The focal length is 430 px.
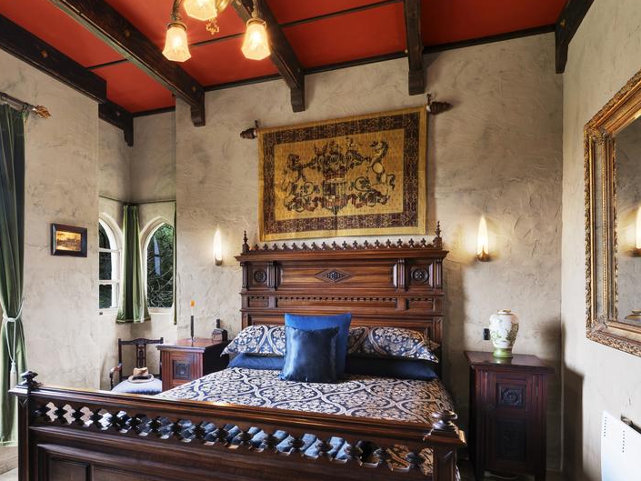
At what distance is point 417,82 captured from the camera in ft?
13.1

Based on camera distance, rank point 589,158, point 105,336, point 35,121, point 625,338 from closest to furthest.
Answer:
point 625,338 < point 589,158 < point 35,121 < point 105,336

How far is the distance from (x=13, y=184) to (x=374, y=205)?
3020mm

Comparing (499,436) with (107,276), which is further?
(107,276)

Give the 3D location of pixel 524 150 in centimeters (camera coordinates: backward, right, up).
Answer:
(-381, 164, 73)

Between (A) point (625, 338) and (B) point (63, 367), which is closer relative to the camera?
(A) point (625, 338)

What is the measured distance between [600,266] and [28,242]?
4.15 meters

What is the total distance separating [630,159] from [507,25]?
1.86 m

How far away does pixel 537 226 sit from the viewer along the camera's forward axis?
3.76 meters

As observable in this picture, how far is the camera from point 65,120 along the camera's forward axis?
3.86 m

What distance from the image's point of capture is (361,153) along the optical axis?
13.5 feet

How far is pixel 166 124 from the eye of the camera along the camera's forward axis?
17.2 feet

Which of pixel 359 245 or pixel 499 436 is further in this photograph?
pixel 359 245

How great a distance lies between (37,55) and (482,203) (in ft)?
13.1

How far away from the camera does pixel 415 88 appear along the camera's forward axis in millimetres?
4018

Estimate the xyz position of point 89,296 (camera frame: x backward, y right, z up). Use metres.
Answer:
(-4.06, -2.30, -0.56)

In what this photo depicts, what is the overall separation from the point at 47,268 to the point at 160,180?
2.04 m

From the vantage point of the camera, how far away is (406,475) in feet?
4.85

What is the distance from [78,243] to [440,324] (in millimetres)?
3362

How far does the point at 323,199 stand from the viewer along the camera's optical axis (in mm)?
4182

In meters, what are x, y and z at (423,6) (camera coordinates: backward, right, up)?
(-3.47, 0.75, 1.76)

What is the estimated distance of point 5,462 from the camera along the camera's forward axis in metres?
3.09

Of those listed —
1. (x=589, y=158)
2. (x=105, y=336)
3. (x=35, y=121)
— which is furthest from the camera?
(x=105, y=336)
